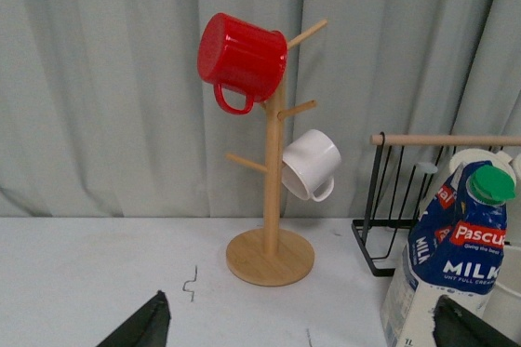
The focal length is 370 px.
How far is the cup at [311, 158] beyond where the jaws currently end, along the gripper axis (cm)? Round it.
Around 36 centimetres

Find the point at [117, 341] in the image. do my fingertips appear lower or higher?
Higher

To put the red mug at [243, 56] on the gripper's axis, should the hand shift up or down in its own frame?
Up

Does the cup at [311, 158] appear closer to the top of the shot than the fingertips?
Yes

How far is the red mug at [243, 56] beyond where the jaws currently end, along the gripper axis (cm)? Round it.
Around 31 centimetres

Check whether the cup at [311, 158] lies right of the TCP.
Yes

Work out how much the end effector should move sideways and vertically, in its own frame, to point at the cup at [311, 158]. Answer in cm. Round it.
Right by 6 centimetres; down by 10 centimetres

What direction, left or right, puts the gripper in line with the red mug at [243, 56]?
Left

